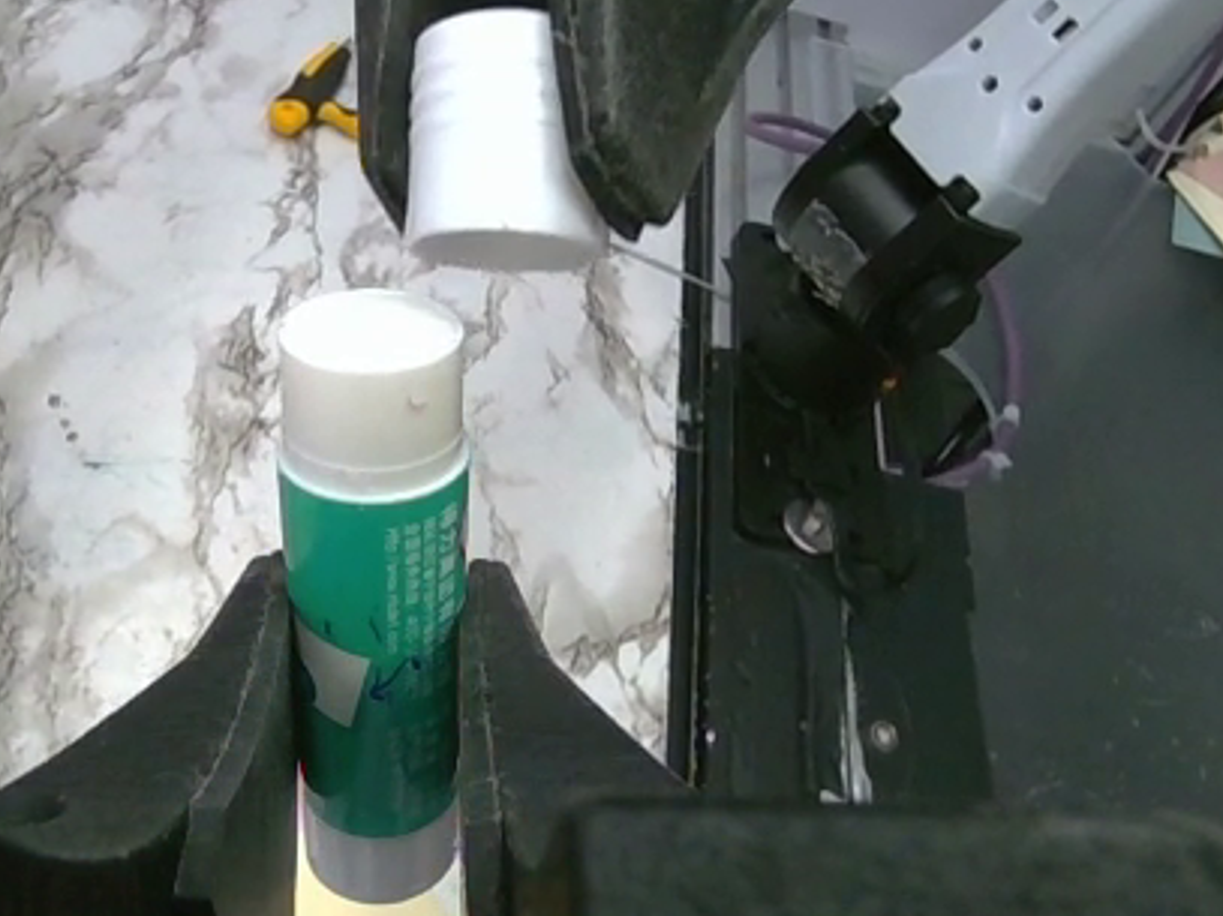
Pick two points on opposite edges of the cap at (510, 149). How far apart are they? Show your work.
Real size ≈ 2.3 cm
Edge pixels: (502, 268), (520, 10)
Size in the image = √((520 - 502)² + (268 - 10)²) = 259 px
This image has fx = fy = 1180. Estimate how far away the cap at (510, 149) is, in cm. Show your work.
Distance from the camera = focal length · real size / size in the image = 1180 · 2.3 / 259 = 10.5 cm
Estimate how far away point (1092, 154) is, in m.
0.746
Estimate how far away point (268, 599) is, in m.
0.123
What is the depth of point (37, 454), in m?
0.483
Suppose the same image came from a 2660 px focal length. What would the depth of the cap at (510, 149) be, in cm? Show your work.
Distance from the camera = focal length · real size / size in the image = 2660 · 2.3 / 259 = 23.6 cm
